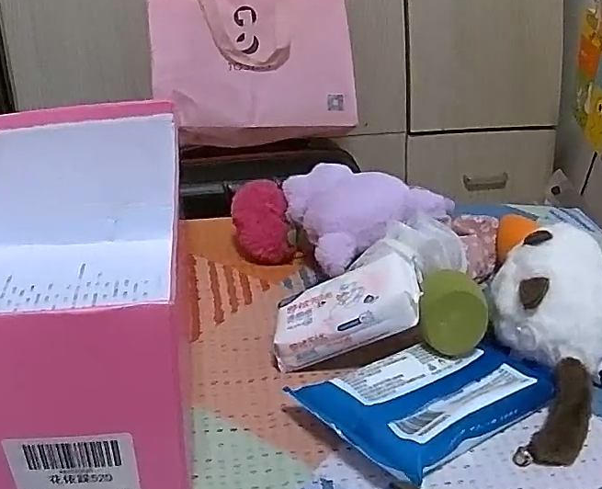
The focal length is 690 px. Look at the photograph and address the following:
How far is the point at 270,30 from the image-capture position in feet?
3.49

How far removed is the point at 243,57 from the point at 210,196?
0.756 feet

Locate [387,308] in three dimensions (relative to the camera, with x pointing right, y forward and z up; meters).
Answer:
(0.045, 0.351, -0.032)

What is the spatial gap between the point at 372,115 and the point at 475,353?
95.7 cm

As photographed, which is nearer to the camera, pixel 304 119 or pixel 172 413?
pixel 172 413

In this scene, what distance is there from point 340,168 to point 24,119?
0.23 metres

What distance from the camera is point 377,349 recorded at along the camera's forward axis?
0.38 meters

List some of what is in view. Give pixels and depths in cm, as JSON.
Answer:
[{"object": "red fuzzy toy", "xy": [258, 209], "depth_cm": 48.2}, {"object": "green round cap", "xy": [453, 312], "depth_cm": 35.4}, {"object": "printed paper sheet", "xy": [33, 289], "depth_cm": 44.4}, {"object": "barcode label", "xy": [76, 471], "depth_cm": 24.2}, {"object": "white tissue pack", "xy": [346, 312], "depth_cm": 35.7}, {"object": "purple plush toy", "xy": [359, 202], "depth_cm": 44.7}]

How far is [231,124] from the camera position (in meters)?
1.05

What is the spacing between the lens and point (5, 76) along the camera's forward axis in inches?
43.13

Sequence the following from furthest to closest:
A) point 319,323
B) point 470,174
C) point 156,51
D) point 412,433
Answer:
point 470,174, point 156,51, point 319,323, point 412,433

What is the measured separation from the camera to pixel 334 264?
41.9 centimetres

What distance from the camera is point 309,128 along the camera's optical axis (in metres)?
1.07

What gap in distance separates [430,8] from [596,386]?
99.2 cm

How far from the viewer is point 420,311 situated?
0.36 metres

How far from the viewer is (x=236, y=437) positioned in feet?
1.06

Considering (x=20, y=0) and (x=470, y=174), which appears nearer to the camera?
(x=20, y=0)

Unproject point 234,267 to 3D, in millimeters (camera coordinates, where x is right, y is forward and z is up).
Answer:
(-47, 484, -16)
